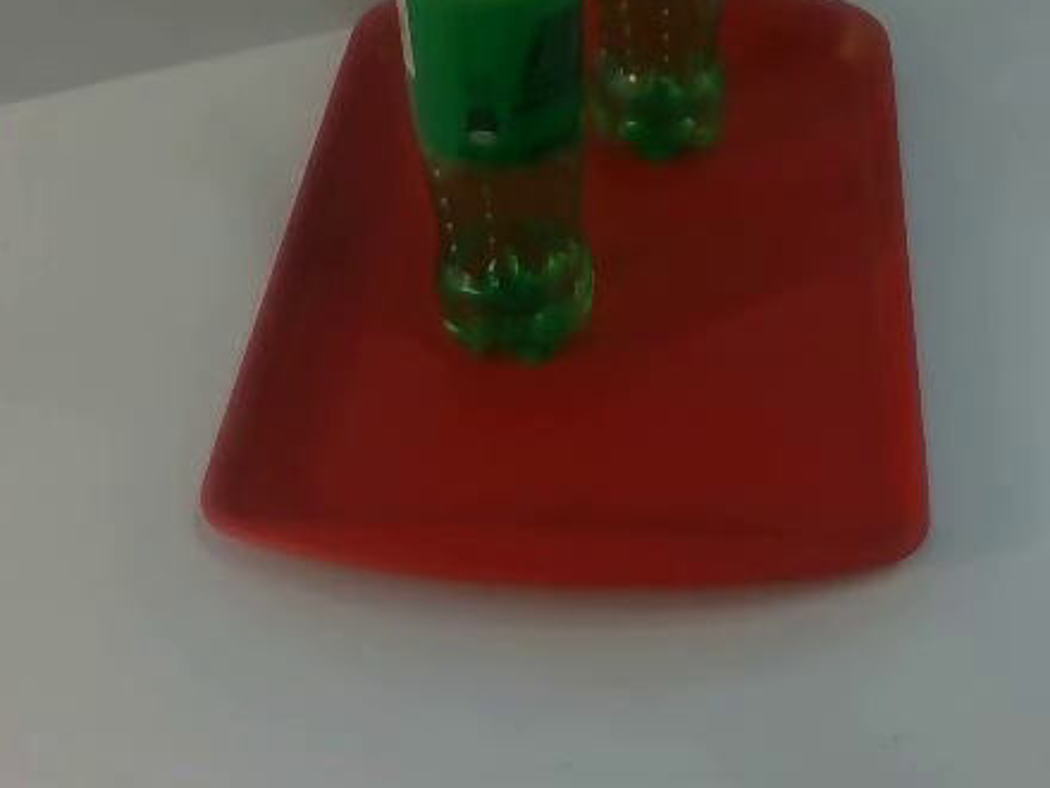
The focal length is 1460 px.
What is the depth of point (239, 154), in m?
0.67
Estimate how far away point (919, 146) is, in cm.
66.4
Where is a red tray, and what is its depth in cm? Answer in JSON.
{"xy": [721, 433], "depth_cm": 54.6}
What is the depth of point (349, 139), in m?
0.65
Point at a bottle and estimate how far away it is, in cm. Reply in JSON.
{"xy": [488, 15], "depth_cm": 45.4}
